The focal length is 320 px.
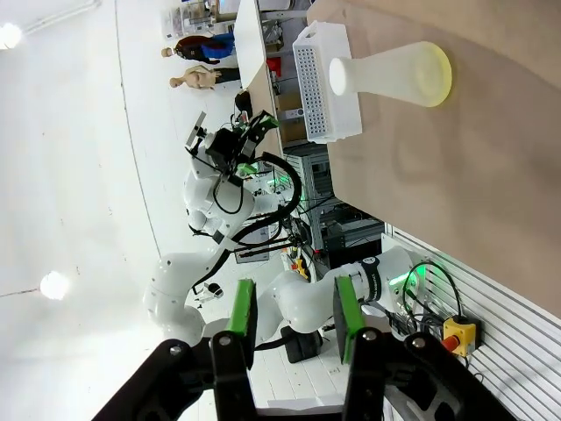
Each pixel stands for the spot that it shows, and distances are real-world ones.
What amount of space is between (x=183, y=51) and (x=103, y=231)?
2.781 m

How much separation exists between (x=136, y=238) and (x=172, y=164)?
122.0cm

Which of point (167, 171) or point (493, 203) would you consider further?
point (167, 171)

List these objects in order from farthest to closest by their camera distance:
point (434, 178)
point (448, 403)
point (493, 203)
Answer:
point (434, 178) → point (493, 203) → point (448, 403)

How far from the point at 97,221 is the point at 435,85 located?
475.8 centimetres

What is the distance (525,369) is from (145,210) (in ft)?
15.183

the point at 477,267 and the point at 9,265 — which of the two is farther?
the point at 9,265

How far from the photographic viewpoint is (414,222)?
57.9cm

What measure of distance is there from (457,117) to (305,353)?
2831 millimetres

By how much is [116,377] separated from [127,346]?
55.5 cm

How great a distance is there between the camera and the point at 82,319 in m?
3.860

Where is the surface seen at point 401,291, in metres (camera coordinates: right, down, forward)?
(0.327, 0.204, 0.820)

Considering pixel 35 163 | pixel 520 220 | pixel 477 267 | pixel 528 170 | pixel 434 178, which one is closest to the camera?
pixel 528 170

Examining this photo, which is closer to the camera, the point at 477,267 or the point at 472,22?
the point at 472,22

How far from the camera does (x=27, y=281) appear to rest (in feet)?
12.820

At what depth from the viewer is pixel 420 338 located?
0.322 feet

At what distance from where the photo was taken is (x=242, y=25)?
1.914m

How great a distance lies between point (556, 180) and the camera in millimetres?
257

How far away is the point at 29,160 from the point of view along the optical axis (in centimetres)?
358.1

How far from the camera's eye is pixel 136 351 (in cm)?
326.8

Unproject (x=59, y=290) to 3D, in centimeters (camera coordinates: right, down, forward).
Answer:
(-355.9, 116.7, 410.1)

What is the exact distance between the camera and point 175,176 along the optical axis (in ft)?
14.353

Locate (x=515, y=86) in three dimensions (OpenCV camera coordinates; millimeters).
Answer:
(274, -154, 280)
